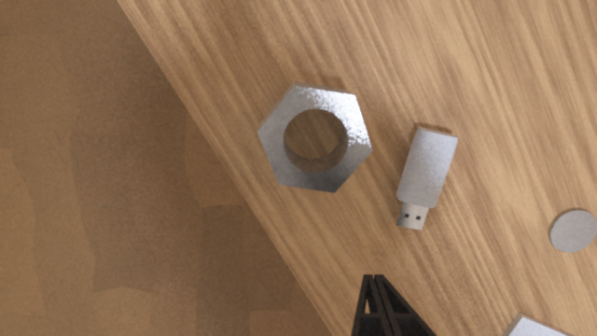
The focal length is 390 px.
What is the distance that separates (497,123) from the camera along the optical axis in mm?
169

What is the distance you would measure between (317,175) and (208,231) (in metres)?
0.062

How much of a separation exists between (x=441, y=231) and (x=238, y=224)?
94 mm

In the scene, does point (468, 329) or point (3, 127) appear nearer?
point (3, 127)

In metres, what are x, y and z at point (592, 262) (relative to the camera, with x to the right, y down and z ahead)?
(0.142, 0.046, 0.190)

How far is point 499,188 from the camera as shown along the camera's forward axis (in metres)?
0.178

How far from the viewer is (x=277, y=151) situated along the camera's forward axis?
149 millimetres

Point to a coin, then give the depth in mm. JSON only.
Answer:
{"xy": [573, 230], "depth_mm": 182}

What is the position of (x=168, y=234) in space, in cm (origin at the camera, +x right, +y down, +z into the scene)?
(-6.0, 3.1, 18.1)

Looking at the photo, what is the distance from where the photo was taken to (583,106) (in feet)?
0.550

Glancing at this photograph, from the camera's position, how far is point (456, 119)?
0.551ft

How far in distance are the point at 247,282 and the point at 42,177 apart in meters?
0.103

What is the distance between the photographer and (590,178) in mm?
177

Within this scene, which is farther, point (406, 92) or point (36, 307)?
point (36, 307)

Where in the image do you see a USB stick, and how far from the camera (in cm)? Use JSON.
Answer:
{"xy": [423, 175], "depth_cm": 16.5}

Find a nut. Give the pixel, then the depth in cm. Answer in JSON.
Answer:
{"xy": [326, 165], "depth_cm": 15.8}

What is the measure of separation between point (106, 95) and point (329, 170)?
9.7 cm

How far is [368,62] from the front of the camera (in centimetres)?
16.0

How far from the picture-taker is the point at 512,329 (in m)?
0.197
